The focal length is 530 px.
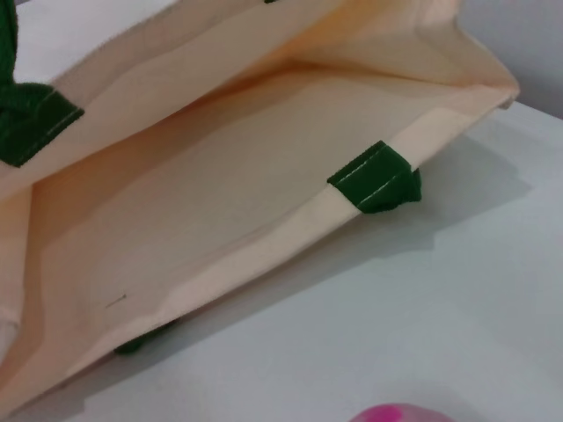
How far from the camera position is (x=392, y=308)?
1.011ft

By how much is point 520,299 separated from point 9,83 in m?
0.276

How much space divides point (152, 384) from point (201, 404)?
3.3 centimetres

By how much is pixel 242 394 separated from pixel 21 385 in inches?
4.86

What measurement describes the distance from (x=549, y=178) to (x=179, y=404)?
0.277 meters

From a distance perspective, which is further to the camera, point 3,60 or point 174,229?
point 174,229

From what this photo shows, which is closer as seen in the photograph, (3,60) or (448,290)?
(3,60)

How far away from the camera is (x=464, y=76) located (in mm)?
336

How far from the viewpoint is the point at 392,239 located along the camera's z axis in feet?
1.136

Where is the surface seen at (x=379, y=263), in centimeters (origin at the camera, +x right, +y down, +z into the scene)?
(5.8, 3.2, 33.3)

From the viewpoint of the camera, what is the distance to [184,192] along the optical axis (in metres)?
0.366

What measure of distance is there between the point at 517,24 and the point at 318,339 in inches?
11.66

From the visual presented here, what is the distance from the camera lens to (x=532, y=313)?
293 mm

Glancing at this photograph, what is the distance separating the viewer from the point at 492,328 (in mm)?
290

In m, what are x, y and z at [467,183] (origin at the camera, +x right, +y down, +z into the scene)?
(0.125, -0.020, 0.373)

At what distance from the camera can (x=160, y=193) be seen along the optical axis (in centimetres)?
36.9

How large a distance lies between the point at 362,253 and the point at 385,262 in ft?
0.053

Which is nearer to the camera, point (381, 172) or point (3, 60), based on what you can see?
point (3, 60)

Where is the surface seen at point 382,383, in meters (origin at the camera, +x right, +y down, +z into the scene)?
(0.049, 0.089, 0.279)

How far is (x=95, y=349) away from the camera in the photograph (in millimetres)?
303

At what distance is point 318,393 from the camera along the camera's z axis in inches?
11.05
